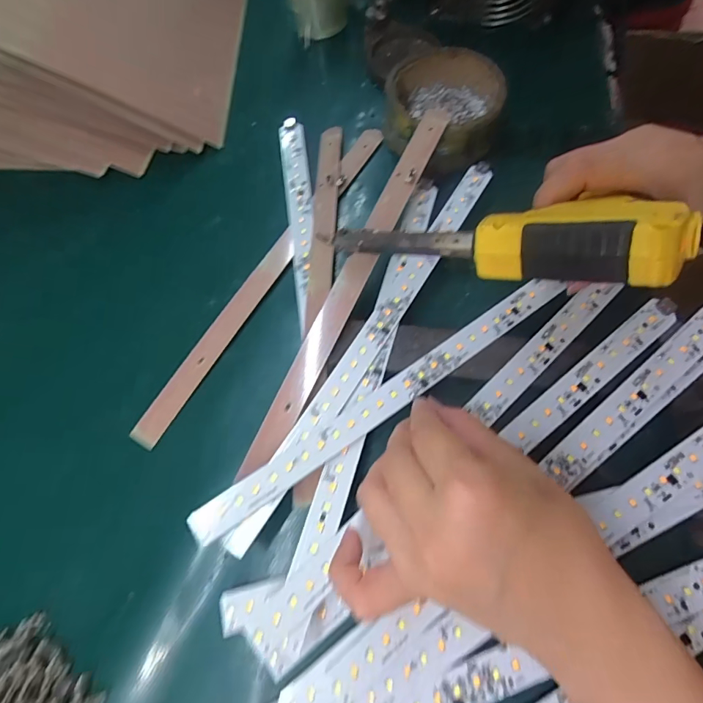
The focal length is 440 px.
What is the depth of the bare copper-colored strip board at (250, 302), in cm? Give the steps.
Endpoints: (373, 129), (138, 443)
Real span ≈ 28.2 cm
Span in pixels = √((373 - 138)² + (443 - 129)²) = 392 px
Distance = focal length × real span / span in pixels = 440 × 28.2 / 392 = 31.7 cm
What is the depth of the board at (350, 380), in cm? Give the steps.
Endpoints: (487, 163), (230, 554)
Real span ≈ 28.8 cm
Span in pixels = √((487 - 230)² + (554 - 163)²) = 468 px
Distance = focal length × real span / span in pixels = 440 × 28.8 / 468 = 27.1 cm
